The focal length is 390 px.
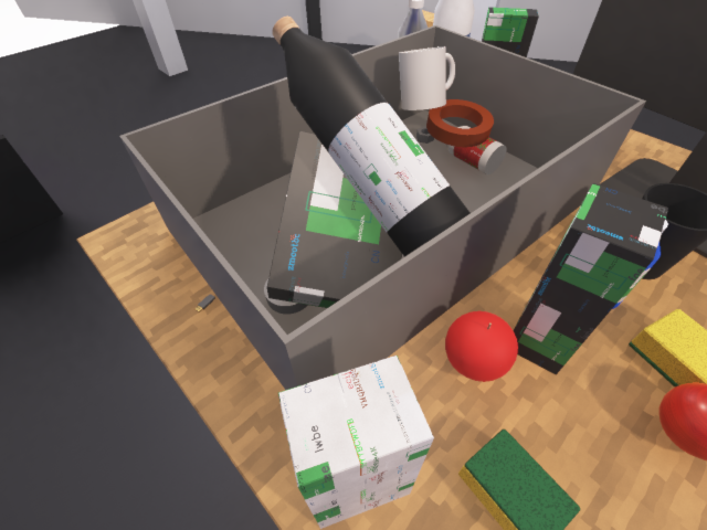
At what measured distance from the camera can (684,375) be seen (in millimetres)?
441

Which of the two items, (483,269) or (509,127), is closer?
(483,269)

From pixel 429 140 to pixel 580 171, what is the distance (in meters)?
0.31

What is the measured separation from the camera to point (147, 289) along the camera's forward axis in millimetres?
564

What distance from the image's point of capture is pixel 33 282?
5.877 ft

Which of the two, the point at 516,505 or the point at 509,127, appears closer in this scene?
the point at 516,505

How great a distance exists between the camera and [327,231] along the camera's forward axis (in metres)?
0.47

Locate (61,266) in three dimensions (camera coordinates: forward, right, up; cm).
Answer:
(185.0, -137.1, -0.8)

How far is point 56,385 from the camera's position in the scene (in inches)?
57.62

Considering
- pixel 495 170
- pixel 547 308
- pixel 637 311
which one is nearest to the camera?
pixel 547 308

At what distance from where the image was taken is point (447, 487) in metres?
0.39

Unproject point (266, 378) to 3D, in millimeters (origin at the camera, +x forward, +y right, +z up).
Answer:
(474, -104, -136)

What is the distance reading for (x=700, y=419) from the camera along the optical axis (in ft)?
1.23

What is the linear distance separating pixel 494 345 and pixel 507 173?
0.42m

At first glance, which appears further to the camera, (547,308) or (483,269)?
(483,269)

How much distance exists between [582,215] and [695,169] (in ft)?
1.34

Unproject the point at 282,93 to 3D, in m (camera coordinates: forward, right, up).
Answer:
(0.627, -0.113, 0.273)

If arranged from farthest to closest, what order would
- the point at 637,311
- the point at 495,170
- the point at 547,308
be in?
the point at 495,170
the point at 637,311
the point at 547,308

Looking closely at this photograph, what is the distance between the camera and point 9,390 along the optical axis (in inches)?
57.30

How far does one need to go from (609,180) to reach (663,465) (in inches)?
18.73

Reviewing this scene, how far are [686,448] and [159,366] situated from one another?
5.127ft

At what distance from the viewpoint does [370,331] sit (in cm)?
40.7

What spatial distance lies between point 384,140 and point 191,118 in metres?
0.31
